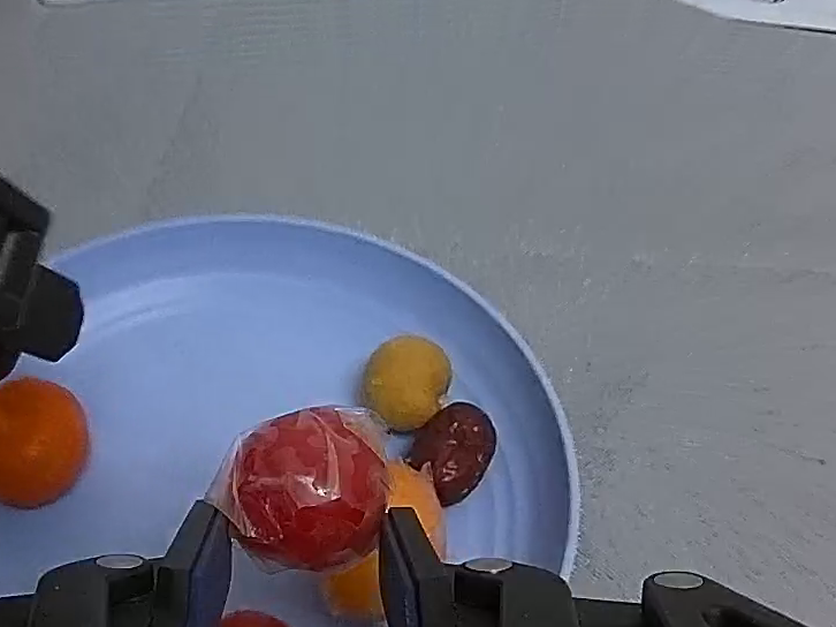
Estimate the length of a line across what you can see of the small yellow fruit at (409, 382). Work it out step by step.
Real size: about 2.5 cm
Opposite edges: (376, 351), (437, 408)
Apparent size = sqrt((437 - 376)^2 + (408 - 351)^2) = 83 px
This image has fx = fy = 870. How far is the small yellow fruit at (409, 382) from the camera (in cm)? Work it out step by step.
Depth = focal length * real size / apparent size = 870 * 2.5 / 83 = 26.2 cm
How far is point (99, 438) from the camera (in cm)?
25.6
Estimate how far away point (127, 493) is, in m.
0.24
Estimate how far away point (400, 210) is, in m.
0.33
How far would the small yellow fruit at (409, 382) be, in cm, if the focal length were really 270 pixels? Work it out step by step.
Depth = focal length * real size / apparent size = 270 * 2.5 / 83 = 8.1 cm
